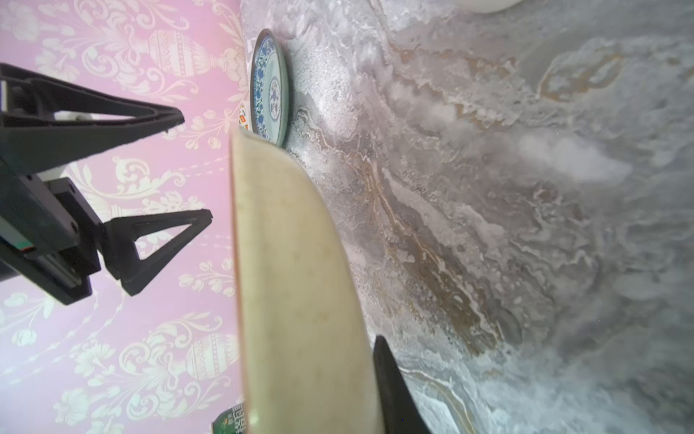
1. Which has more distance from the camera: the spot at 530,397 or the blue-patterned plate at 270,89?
The blue-patterned plate at 270,89.
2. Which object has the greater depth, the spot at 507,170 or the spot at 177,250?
The spot at 177,250.
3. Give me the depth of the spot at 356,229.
20.5 cm.
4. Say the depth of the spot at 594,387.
8.8 cm.
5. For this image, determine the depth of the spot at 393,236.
16.9 cm.
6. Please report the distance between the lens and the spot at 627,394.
8.1 cm.
